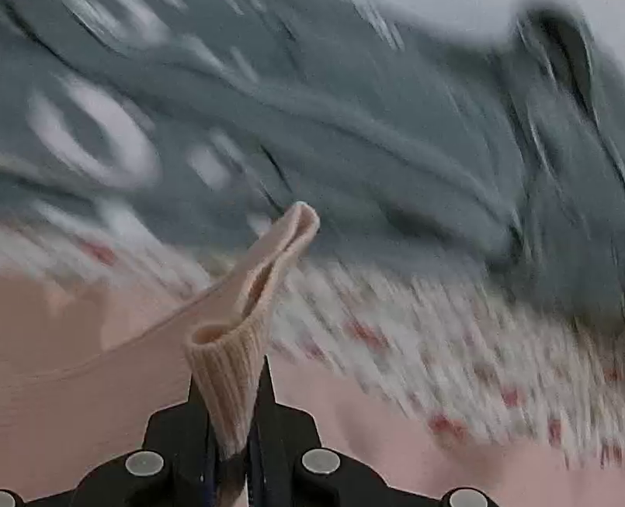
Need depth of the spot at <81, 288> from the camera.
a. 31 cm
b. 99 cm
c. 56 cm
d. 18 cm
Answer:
a
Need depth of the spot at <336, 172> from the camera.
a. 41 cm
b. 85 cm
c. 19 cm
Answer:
a
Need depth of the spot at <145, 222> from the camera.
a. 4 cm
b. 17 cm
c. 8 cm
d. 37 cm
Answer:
d
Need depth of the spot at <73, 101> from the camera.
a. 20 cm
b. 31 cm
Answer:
b
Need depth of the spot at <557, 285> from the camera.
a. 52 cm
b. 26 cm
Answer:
a
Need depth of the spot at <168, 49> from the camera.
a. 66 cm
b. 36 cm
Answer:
b
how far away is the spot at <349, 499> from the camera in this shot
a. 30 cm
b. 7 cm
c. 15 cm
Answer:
b
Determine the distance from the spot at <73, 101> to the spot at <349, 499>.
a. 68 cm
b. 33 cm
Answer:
b
